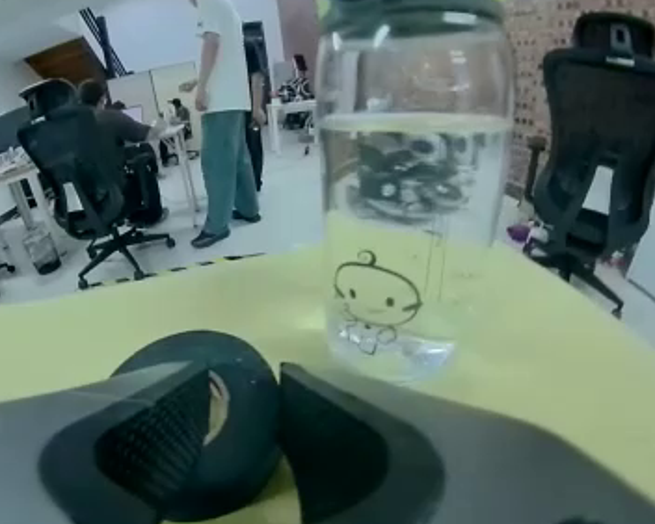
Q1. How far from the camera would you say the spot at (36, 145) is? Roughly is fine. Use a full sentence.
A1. The camera is separated from the spot at (36, 145) by 0.8 meters.

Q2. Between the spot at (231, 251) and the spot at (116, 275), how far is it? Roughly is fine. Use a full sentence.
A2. The vector from the spot at (116, 275) to the spot at (231, 251) has a length of 0.7 meters.

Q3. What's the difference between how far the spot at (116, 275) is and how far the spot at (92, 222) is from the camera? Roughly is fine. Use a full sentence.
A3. Compared with the spot at (92, 222), the spot at (116, 275) is farther from the lens by 0.3 meters.

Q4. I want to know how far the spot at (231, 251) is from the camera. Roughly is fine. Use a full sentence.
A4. The camera sees the spot at (231, 251) at a depth of 1.7 meters.

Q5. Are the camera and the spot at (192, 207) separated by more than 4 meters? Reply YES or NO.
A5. NO.

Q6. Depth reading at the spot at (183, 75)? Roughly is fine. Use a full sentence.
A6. The spot at (183, 75) appears at a camera distance of 4.3 meters.

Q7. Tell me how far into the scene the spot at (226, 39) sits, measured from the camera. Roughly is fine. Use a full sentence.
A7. The estimated depth of the spot at (226, 39) from the camera is 1.2 meters.

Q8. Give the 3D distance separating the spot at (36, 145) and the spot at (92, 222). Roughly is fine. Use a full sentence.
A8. Between the spot at (36, 145) and the spot at (92, 222), the distance is 0.5 meters.

